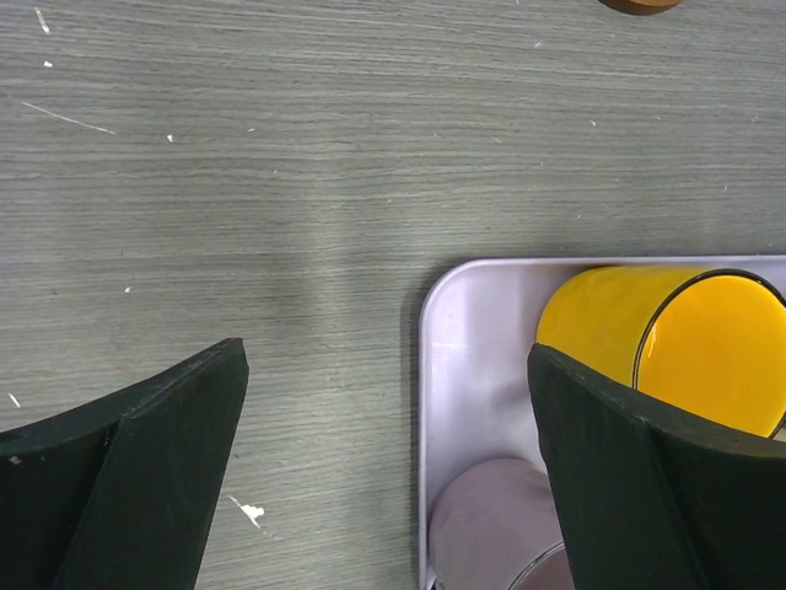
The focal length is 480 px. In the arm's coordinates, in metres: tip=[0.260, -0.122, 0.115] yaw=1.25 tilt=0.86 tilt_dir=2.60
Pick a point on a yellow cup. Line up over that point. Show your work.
Yellow cup: pixel (692, 337)
Spot straight below the gripper: (337, 320)
Gap right in the image ~ 0.174 m
Gap up in the image ~ -0.006 m
Image right, in the arm's axes = (cos(yaw), sin(yaw)) = (cos(1.25), sin(1.25)) = (0.315, 0.949)
Image up, in the arm's axes = (-sin(yaw), cos(yaw)) = (-0.949, 0.315)
Move = gap right * image right + gap up * image up = 0.174 * (0.315, 0.949) + (-0.006) * (-0.949, 0.315) = (0.061, 0.163) m
New position = tip + move = (0.260, -0.122) + (0.061, 0.163) = (0.321, 0.041) m
Distance to move = sqrt(0.061**2 + 0.163**2) = 0.174 m
Already lined up (within 0.02 m)? 0.174 >= 0.02, so no
